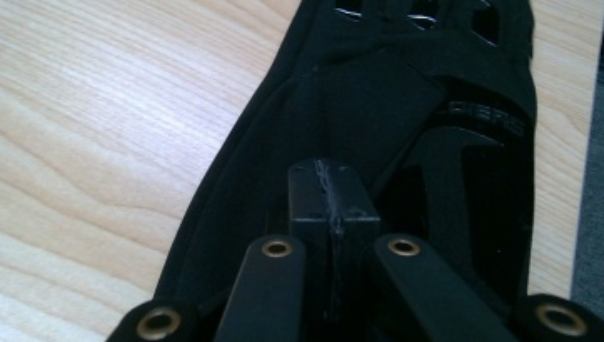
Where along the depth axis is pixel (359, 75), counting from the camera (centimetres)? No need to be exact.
It's roughly 14 cm from the lens.
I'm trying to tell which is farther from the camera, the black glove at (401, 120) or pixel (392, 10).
I think pixel (392, 10).
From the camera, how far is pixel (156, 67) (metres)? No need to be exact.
That's 0.14 m.
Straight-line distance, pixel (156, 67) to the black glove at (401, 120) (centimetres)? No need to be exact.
Looks like 10 cm.
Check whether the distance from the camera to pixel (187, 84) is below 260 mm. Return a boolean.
true
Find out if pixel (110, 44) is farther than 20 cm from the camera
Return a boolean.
false
